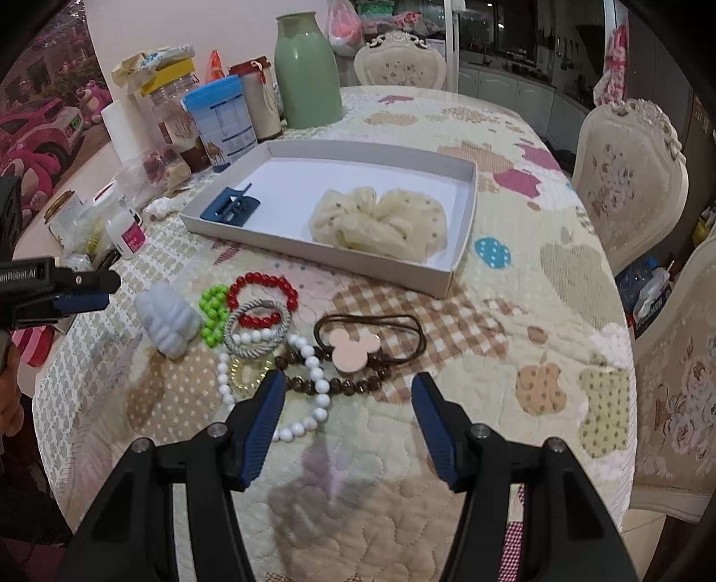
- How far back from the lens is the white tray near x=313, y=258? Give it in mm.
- Approximately 247 millimeters.
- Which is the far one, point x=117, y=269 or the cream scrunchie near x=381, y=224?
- Looks like point x=117, y=269.
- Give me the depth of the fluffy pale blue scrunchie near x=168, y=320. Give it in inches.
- The depth is 7.7 inches.
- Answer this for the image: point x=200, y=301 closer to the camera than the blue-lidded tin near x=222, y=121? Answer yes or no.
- yes
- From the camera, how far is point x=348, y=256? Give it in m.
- The camera is 0.220 meters from point x=348, y=256.
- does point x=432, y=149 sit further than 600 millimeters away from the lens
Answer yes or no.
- no
